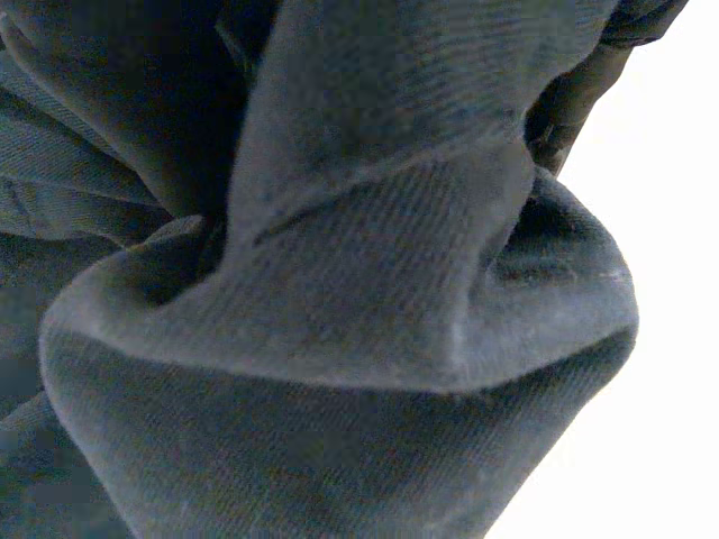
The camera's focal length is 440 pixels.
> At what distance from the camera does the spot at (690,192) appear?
54.1 cm
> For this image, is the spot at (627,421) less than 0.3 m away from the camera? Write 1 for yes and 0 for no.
0
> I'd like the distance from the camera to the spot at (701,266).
51.6 cm
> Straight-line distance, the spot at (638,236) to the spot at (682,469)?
26.1 cm
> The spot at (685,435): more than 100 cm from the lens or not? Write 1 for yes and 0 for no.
0
